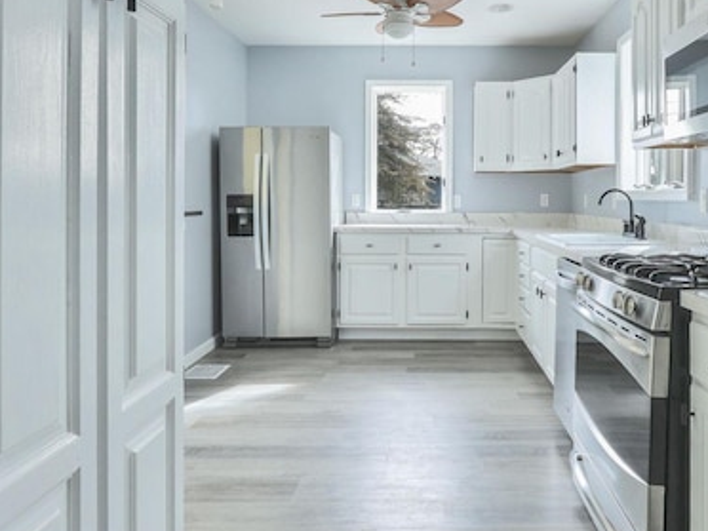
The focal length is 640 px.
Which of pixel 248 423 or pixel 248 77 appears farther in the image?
pixel 248 77

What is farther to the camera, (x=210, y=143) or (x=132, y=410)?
(x=210, y=143)

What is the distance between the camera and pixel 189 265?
469 centimetres

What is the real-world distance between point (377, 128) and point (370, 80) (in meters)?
0.42

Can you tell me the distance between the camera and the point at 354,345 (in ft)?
16.9

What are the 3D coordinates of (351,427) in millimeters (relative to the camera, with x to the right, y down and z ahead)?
(0, 795, 3272)

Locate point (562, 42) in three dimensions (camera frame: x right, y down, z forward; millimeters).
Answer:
(1785, -1909, 5237)

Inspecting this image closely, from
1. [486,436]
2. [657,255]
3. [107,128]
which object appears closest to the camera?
[107,128]

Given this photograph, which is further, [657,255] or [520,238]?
[520,238]

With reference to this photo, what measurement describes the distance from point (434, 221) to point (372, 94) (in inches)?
49.8

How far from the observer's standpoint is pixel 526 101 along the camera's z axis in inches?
198

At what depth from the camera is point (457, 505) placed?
7.89 ft

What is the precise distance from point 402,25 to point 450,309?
7.53 ft

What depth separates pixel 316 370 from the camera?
14.5 ft

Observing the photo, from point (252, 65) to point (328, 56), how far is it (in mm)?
679

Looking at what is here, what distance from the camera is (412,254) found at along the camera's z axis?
16.8ft

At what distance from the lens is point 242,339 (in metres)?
5.29

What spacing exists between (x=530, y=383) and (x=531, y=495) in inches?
62.1

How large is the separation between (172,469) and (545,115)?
4209 millimetres

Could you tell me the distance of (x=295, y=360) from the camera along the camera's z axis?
4719 mm

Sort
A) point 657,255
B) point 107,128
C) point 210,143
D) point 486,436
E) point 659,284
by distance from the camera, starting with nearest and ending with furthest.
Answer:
point 107,128
point 659,284
point 657,255
point 486,436
point 210,143

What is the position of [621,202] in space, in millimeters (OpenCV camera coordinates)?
(1735, -406, 3976)

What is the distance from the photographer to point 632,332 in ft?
5.67
